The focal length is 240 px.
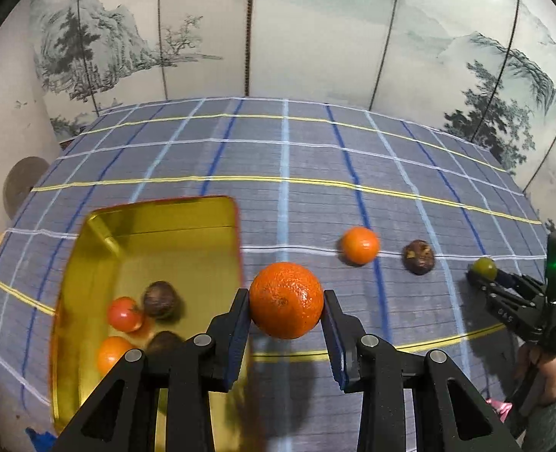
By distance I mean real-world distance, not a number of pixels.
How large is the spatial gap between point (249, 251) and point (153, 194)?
6.49 inches

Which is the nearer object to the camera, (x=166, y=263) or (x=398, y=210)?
(x=166, y=263)

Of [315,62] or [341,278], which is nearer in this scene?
[341,278]

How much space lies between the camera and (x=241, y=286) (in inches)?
6.47

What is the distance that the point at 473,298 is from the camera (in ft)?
0.682

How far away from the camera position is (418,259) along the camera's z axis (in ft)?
0.726

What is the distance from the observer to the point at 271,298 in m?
0.101

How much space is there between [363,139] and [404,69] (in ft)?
1.871

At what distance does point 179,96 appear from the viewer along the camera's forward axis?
922 mm

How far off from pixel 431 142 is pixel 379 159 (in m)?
0.244

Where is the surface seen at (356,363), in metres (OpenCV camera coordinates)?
(0.026, 0.045, 0.064)

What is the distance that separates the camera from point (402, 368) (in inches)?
2.37

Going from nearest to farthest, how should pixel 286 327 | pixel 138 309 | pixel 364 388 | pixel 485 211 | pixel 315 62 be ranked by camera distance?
1. pixel 364 388
2. pixel 286 327
3. pixel 138 309
4. pixel 485 211
5. pixel 315 62

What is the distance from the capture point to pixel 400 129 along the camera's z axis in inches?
18.96

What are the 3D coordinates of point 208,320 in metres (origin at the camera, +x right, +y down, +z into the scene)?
(-0.062, 0.083, 0.190)

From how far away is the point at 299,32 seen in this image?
0.610 meters

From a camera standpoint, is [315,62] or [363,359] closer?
[363,359]

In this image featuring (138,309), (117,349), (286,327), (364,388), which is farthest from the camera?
(138,309)

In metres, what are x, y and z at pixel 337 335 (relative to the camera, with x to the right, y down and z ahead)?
(0.022, 0.040, 0.077)

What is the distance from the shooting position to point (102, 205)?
0.271 m

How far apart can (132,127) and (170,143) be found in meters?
0.167

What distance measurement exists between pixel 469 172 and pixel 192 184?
578 millimetres

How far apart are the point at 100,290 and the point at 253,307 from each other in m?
0.201
